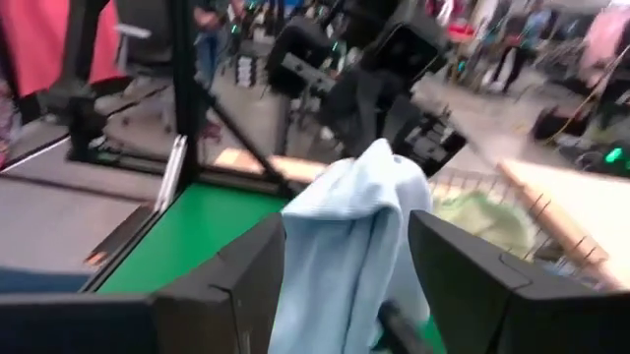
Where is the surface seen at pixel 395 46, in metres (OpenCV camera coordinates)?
(0.064, -0.101, 0.248)

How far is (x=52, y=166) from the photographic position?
2217 millimetres

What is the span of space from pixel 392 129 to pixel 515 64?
5440mm

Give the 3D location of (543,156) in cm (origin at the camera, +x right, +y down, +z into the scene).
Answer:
(245.7, -20.4, 338.0)

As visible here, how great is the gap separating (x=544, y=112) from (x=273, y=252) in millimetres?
4681

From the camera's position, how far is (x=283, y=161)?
847mm

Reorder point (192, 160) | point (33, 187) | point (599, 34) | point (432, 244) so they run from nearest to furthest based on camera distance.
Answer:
1. point (432, 244)
2. point (192, 160)
3. point (33, 187)
4. point (599, 34)

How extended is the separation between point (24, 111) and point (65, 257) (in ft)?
6.10

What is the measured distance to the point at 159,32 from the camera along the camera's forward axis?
2.81 meters

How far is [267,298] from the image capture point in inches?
3.28

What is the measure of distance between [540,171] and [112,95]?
381.8cm

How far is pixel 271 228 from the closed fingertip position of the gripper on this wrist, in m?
0.03

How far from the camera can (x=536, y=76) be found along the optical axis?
4.47 meters

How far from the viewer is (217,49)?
7.325ft

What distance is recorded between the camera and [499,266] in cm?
6.6

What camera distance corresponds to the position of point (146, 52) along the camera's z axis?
273.9 centimetres

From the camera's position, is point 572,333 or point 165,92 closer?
point 572,333

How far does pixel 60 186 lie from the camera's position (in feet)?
6.64

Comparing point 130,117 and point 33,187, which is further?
point 130,117

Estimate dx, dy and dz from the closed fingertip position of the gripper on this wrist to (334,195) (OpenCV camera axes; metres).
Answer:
(0.001, -0.008, 0.070)

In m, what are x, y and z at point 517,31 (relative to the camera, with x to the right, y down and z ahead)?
(2.884, -2.038, 4.482)

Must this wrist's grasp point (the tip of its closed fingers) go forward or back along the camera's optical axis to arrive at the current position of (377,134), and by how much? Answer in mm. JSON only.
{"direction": "forward", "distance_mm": 130}

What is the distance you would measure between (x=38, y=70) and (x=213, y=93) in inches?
116.24

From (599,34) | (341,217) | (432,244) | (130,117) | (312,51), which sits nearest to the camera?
(432,244)

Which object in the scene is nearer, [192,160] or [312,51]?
[312,51]

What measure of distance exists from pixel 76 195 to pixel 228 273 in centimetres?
239.3

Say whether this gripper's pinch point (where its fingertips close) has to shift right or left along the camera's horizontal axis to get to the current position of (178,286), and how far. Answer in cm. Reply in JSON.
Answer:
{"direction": "left", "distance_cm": 3.6}
